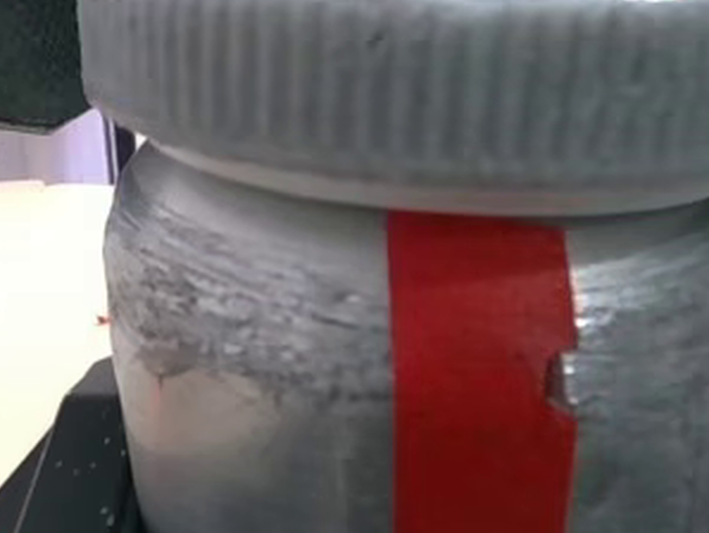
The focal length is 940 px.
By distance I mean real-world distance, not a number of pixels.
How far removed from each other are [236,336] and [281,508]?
11mm

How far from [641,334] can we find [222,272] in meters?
0.025

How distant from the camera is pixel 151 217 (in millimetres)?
59

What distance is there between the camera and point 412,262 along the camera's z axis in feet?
0.179

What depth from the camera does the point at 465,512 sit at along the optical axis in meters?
0.055

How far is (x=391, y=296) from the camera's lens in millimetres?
54

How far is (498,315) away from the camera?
0.178 feet

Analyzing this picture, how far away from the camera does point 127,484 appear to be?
0.217 feet

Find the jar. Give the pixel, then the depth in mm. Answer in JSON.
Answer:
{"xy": [443, 519], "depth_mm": 55}

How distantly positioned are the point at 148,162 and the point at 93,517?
25 mm

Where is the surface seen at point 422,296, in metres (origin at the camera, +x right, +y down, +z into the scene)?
(0.004, 0.002, 0.054)

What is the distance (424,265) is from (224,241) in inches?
0.48

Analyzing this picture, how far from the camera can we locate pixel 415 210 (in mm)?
55

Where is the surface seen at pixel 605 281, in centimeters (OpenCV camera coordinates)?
(1.5, 0.1, 5.6)

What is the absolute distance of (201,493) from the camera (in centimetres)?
5.9
